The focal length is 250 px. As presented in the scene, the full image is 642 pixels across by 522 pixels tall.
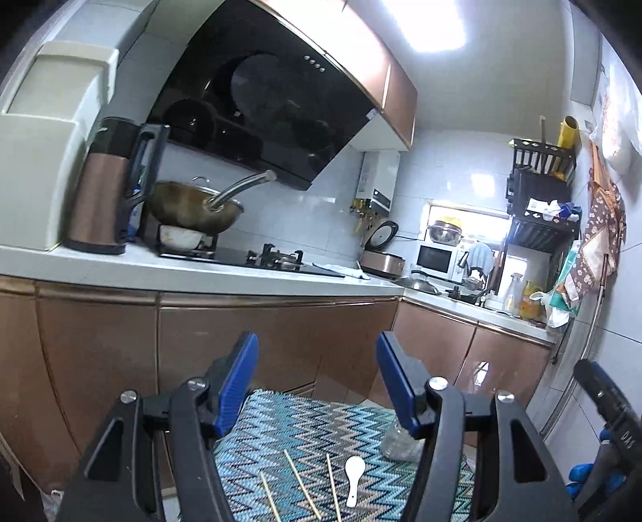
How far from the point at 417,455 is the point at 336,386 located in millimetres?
598

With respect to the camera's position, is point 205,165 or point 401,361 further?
point 205,165

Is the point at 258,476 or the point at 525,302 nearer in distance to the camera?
the point at 258,476

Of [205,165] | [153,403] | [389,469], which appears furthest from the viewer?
[205,165]

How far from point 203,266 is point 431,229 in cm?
167.6

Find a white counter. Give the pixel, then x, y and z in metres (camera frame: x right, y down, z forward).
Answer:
(201,275), at (-0.230, 0.010, 0.448)

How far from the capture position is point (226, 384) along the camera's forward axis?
8.2cm

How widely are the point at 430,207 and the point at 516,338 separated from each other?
4.135 ft

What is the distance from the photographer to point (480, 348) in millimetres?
973

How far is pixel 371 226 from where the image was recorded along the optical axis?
72.41 inches

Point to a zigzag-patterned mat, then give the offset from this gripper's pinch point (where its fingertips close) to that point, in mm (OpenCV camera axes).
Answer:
[321,438], offset (9, 371, 366)

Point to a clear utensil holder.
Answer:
[395, 444]

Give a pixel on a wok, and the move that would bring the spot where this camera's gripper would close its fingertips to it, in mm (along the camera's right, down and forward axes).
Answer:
[193,209], offset (-323, -193, 437)

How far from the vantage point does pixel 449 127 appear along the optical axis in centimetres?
163.7

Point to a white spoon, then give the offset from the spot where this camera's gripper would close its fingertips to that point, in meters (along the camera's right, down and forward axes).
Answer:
[354, 474], offset (0.077, 0.391, 0.248)

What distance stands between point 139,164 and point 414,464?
87.6 cm

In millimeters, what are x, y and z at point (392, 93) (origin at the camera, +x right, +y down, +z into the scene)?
(419, -991, 1072)

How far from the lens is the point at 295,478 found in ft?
1.17

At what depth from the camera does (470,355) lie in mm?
1002

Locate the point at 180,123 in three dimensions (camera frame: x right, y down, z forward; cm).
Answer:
(-49.7, -53.2, 67.3)

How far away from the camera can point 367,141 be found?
1423 mm

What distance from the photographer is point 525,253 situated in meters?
1.24
